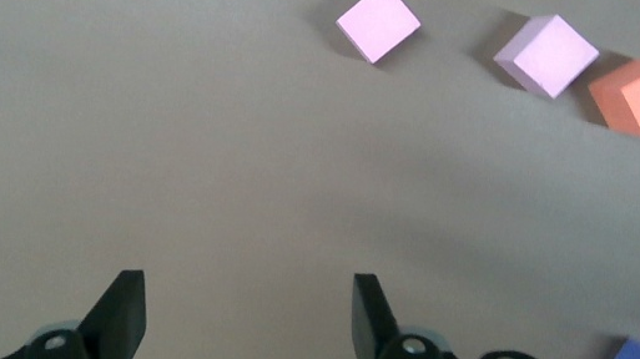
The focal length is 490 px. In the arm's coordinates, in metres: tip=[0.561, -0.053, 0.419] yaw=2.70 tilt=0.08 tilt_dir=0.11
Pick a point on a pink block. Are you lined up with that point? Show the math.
Pink block: pixel (378, 21)
Where the gripper would land: (293, 131)
Gap right in the picture ≈ 0.093 m
Gap up in the picture ≈ 0.124 m
Picture right, in the arm's axes = (cos(yaw), sin(yaw)) = (cos(2.70), sin(2.70)) = (-0.904, 0.427)
Picture up, in the arm's axes = (-sin(yaw), cos(yaw)) = (-0.427, -0.904)
Move = gap right · picture right + gap up · picture up = 0.093 · (-0.904, 0.427) + 0.124 · (-0.427, -0.904) = (-0.137, -0.072) m
New position = tip + move = (0.561, -0.053) + (-0.137, -0.072) = (0.424, -0.125) m
Distance to move = √((-0.137)² + (-0.072)²) = 0.155 m
Lined up (within 0.02 m)? 0.155 ≥ 0.02, so no
